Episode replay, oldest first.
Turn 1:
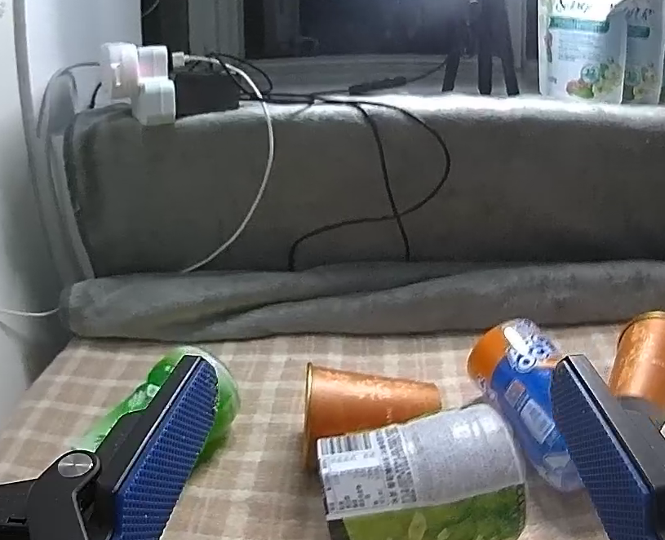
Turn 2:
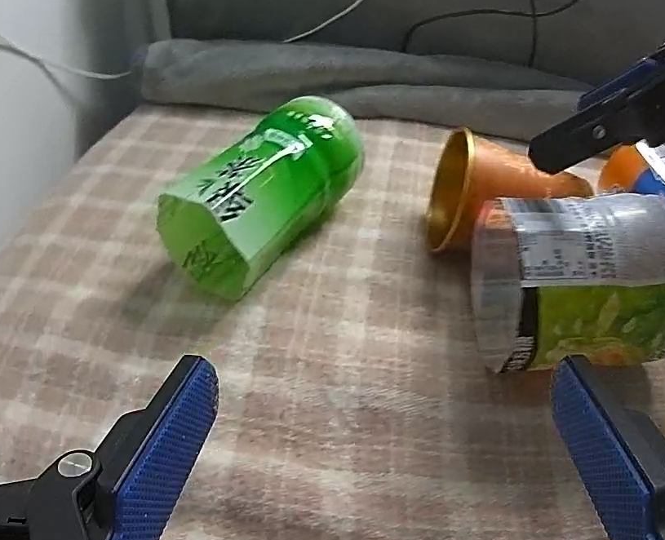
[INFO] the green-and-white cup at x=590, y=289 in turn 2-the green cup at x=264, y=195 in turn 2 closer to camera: green-and-white cup
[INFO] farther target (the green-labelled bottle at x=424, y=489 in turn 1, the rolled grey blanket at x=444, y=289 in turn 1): rolled grey blanket
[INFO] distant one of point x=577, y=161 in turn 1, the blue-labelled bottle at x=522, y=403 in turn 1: point x=577, y=161 in turn 1
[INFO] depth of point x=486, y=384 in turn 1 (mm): 333
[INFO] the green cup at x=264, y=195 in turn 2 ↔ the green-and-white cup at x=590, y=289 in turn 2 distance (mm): 149
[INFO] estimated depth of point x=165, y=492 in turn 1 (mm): 89
